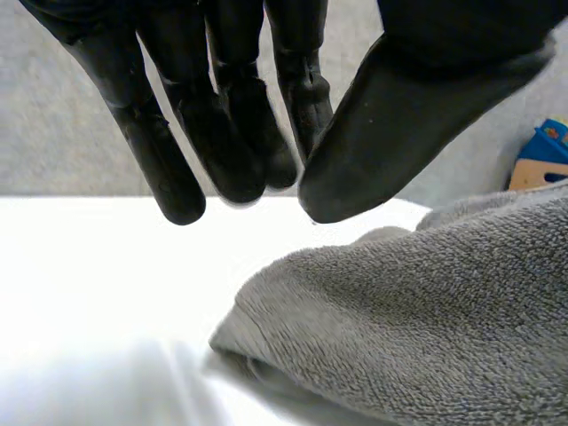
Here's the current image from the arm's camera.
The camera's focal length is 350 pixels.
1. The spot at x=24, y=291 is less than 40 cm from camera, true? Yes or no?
yes
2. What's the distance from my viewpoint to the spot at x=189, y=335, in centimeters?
approximately 27.4 cm
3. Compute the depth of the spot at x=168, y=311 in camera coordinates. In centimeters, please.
approximately 29.9 cm
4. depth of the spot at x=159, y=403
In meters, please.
approximately 0.211 m
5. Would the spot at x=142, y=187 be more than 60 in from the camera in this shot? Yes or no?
no
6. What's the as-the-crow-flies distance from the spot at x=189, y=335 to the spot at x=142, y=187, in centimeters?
approximately 42.4 cm
